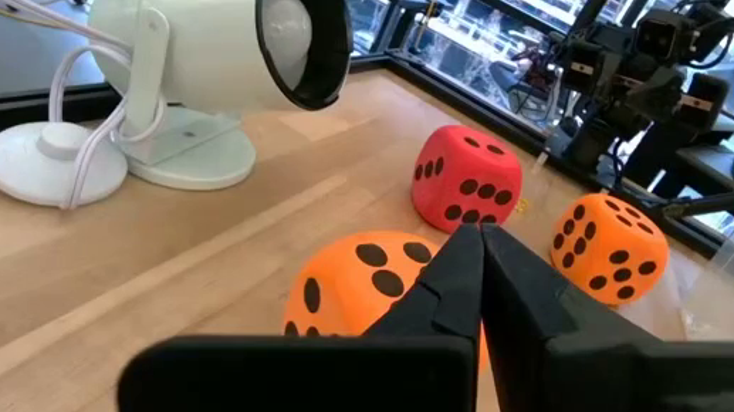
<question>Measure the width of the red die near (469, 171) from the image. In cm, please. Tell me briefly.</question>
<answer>For the red die near (469, 171), the width is 10.8 cm.</answer>
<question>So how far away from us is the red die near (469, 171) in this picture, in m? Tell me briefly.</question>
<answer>The distance between the lens and the red die near (469, 171) is 0.433 m.</answer>
